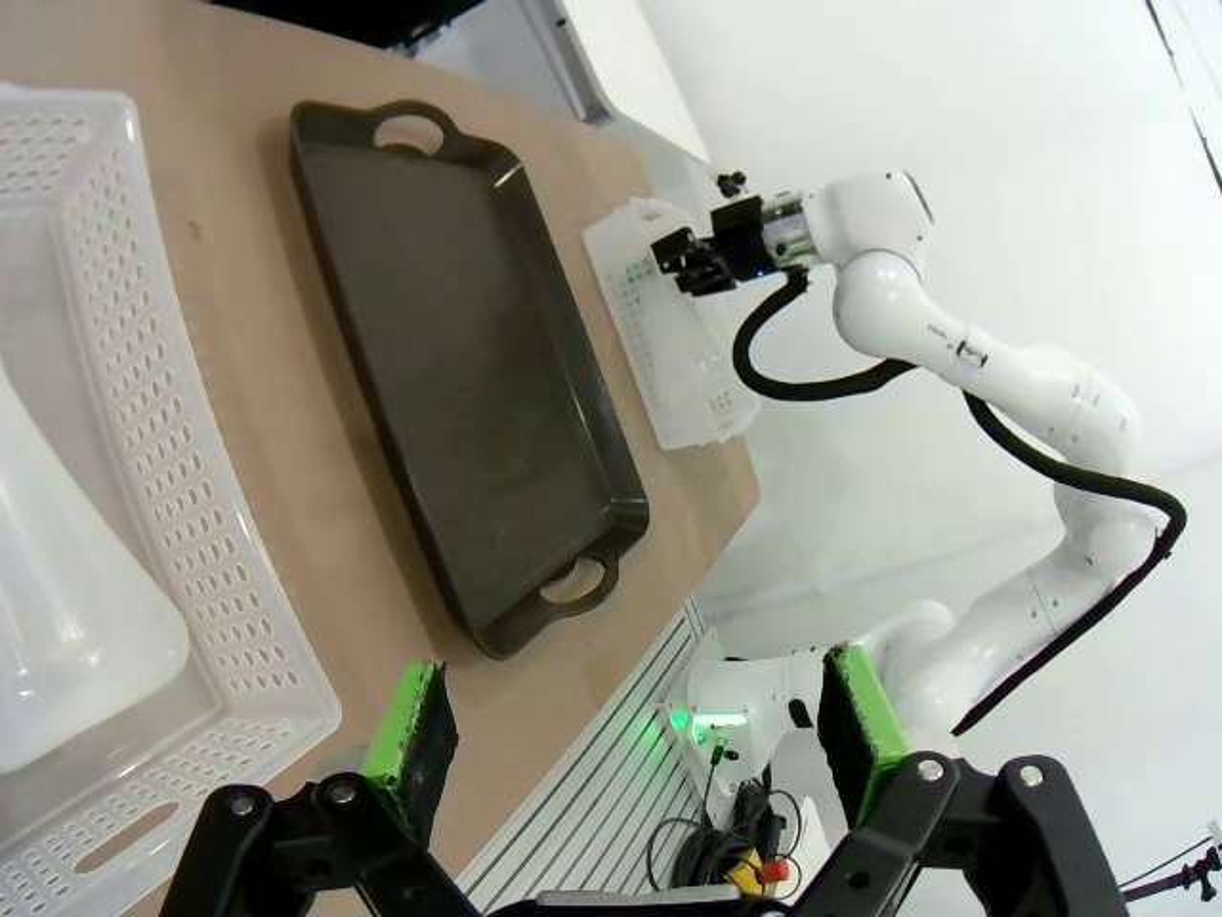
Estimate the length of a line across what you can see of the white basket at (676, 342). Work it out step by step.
Real size ≈ 27.5 cm
Edge pixels: (625, 206), (716, 439)
Size in pixels = √((716 − 625)² + (439 − 206)²) = 250 px
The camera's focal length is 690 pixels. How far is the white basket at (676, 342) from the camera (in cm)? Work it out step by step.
Distance = focal length × real size / size in pixels = 690 × 27.5 / 250 = 75.9 cm
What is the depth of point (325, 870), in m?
0.090
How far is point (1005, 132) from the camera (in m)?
1.219
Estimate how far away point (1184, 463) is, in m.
1.261
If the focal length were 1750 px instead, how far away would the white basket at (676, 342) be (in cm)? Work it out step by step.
Distance = focal length × real size / size in pixels = 1750 × 27.5 / 250 = 192.5 cm
